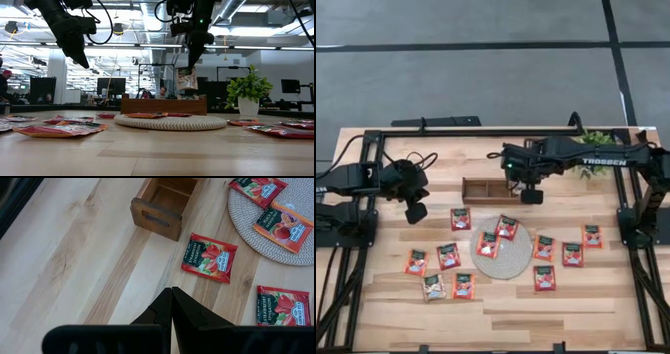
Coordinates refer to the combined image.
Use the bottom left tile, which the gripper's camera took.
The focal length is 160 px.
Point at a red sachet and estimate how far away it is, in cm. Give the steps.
Position in the image: (209, 257)
Opposite edges: (185, 251), (232, 264)
Size in the image = sqrt((232 - 185)^2 + (264 - 251)^2) = 49 px
Physical size: about 7.2 cm
Distance from the camera = focal length * physical size / size in the image = 160 * 7.2 / 49 = 23.5 cm
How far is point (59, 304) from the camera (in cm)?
23.5
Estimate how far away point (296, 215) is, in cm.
25.1
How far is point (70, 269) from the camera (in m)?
0.247
